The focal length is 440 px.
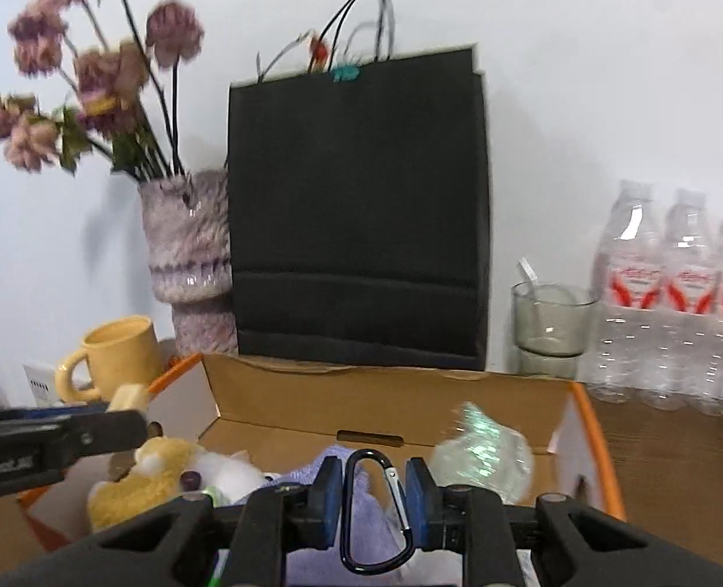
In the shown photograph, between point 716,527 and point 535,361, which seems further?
point 535,361

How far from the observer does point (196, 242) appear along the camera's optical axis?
46.1 centimetres

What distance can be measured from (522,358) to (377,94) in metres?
0.282

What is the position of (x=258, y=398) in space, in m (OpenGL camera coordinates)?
(-0.094, -0.093, -0.380)

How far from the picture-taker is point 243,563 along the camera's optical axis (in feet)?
0.190

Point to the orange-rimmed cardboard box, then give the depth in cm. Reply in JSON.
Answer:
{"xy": [595, 446], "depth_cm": 21.9}

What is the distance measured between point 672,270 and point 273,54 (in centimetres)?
50.5

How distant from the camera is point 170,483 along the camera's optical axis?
23.6 centimetres

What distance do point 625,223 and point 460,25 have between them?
10.50 inches

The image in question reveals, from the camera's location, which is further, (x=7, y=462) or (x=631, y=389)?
(x=631, y=389)

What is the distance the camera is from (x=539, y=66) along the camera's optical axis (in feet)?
1.248

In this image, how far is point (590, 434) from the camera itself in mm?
232

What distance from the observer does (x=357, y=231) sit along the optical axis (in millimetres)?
387

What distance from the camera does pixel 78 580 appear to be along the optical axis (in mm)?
45

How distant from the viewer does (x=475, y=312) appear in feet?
1.165

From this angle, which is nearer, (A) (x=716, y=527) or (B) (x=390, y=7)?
(A) (x=716, y=527)

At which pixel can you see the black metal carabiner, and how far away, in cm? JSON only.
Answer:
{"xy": [376, 513], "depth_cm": 22.5}

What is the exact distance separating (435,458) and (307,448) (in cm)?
13.1

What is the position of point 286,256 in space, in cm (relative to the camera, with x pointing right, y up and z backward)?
(-7.3, 3.7, -42.1)
